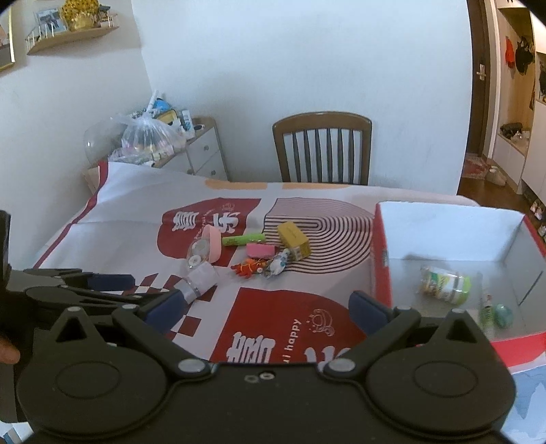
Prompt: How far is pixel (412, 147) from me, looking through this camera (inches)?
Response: From where the picture was taken, pixel (412, 147) is about 40.8 in away.

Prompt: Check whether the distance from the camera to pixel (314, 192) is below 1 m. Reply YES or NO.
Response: YES

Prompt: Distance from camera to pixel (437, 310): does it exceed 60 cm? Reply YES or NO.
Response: NO

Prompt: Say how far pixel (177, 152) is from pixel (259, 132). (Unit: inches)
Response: The straight-line distance between pixel (177, 152) and pixel (259, 132) is 18.0 in.

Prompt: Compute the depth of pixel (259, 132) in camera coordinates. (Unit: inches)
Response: From where the picture was taken, pixel (259, 132) is about 47.4 in away.

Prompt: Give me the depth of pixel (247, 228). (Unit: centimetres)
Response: In camera coordinates, pixel (247, 228) has a depth of 50.5 cm.

